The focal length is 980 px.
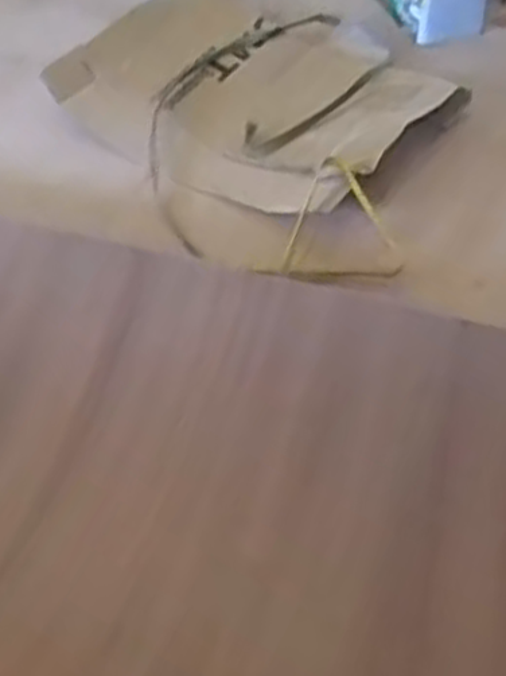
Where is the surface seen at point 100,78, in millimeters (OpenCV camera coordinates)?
(-186, -316, 1200)

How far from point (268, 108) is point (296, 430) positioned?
0.475 metres

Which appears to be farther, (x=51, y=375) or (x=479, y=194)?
(x=479, y=194)

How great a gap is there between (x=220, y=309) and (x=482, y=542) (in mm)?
297

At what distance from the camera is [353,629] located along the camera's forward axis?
73.7 centimetres

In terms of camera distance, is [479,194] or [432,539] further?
[479,194]

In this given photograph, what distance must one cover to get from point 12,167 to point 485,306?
20.82 inches

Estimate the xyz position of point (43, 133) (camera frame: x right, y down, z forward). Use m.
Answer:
(-0.236, -0.230, 1.113)

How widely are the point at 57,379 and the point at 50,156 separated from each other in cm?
36.2

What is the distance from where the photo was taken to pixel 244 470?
0.823 metres

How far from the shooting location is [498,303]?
97.4 cm

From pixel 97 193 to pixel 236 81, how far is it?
0.269 meters

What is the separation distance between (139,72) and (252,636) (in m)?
0.751

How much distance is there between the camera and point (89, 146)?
44.27 inches

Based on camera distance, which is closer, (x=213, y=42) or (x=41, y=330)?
(x=41, y=330)

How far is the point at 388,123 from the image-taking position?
3.617 feet

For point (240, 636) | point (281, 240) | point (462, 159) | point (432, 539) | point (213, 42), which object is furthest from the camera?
point (213, 42)

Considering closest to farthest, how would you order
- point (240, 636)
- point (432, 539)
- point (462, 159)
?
point (240, 636) → point (432, 539) → point (462, 159)

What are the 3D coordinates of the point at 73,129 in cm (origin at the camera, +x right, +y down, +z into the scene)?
(-20.8, -24.1, 114.0)

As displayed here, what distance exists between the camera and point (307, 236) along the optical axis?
993 mm

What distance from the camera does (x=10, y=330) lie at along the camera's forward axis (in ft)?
2.770

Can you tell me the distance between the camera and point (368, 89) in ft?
3.809

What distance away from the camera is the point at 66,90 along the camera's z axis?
3.980 ft
